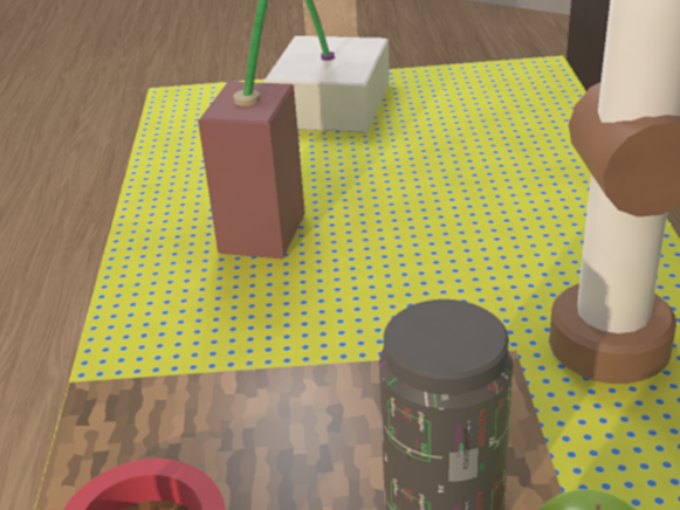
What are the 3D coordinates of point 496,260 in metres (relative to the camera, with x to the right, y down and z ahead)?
(0.134, 0.004, 0.820)

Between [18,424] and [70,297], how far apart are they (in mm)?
386

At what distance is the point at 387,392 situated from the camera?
528mm

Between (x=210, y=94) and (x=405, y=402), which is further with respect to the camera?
(x=210, y=94)

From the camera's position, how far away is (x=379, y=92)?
3.525ft

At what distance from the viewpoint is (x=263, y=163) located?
2.574 feet

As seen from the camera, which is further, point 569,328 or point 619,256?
point 569,328

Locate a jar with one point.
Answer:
[445,415]

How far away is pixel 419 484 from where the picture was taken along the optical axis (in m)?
0.546

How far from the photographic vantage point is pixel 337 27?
1760mm

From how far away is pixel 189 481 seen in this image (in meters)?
0.597

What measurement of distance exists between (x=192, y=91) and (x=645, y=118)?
67.9 cm

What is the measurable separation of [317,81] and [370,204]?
0.177m

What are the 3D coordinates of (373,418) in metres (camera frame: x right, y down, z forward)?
(0.024, 0.114, 0.670)

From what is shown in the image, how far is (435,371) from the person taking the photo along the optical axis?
50.2cm

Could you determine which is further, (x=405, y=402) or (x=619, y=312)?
(x=619, y=312)

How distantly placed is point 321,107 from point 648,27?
0.508 metres

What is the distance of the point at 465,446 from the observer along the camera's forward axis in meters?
0.524
